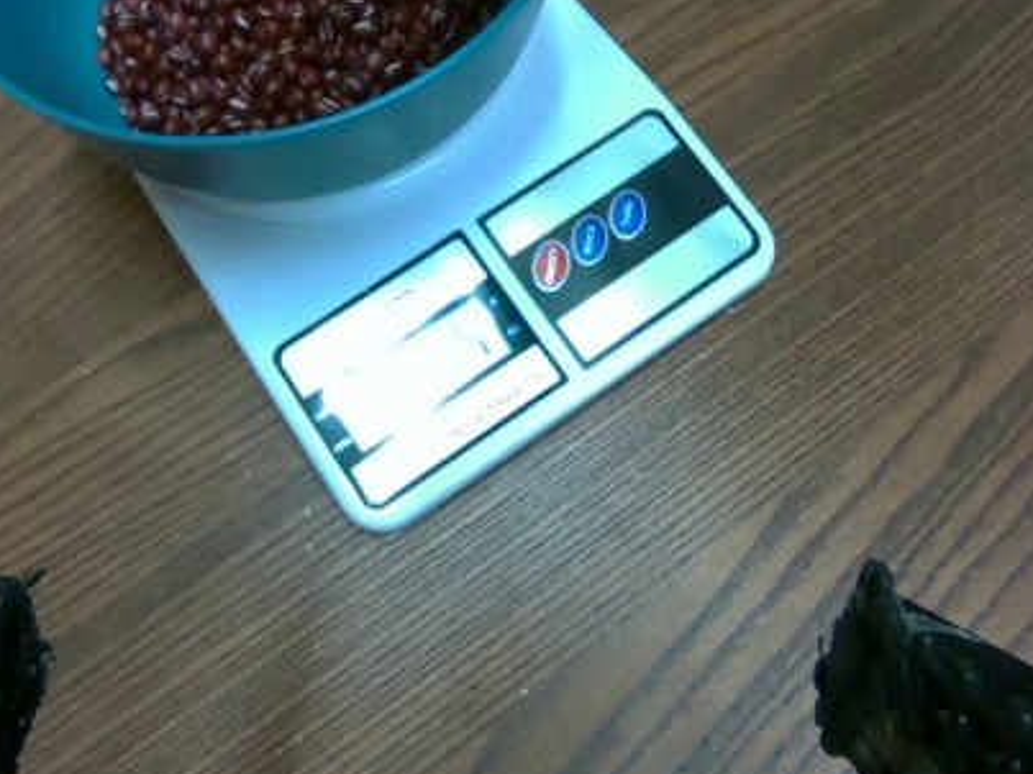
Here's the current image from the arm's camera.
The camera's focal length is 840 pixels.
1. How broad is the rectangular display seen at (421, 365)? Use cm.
7 centimetres
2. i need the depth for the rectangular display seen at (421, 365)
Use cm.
24 centimetres
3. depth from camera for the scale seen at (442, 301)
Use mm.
249 millimetres
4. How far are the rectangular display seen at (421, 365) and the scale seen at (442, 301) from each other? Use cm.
2 centimetres
